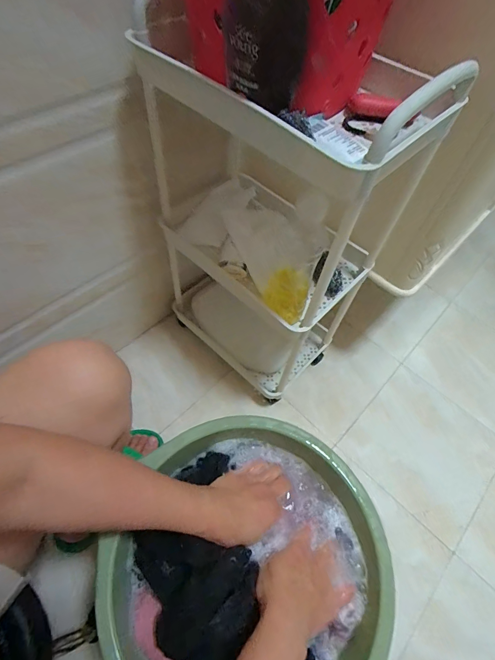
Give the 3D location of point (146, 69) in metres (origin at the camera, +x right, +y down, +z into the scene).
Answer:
(-0.126, -0.324, 0.432)

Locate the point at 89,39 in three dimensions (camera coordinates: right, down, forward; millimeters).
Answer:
(-202, -370, 442)

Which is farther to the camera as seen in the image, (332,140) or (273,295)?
(273,295)

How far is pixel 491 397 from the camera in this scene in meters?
0.88

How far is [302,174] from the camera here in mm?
366

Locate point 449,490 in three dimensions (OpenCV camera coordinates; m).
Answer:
(0.440, 0.349, 0.754)

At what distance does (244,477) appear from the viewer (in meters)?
0.46

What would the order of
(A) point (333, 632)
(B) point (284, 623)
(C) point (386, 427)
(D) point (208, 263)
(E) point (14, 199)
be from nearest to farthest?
(B) point (284, 623)
(A) point (333, 632)
(E) point (14, 199)
(D) point (208, 263)
(C) point (386, 427)

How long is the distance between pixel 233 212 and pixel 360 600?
625 millimetres

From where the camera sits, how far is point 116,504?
32.3 cm

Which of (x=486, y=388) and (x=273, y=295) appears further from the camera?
(x=486, y=388)

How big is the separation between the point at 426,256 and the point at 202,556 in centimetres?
54.4

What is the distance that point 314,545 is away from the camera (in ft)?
1.42

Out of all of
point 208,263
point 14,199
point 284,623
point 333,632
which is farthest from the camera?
point 208,263

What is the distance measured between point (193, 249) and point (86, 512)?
47.1 cm

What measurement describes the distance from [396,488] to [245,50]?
811 millimetres

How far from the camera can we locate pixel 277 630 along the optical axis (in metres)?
0.33

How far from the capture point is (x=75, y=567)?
2.121ft

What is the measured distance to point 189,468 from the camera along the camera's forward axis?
1.564ft

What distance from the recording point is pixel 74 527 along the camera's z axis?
1.019ft

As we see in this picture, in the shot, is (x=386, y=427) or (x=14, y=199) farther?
(x=386, y=427)

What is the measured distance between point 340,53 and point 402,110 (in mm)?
119

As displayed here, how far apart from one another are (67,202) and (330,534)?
23.69 inches
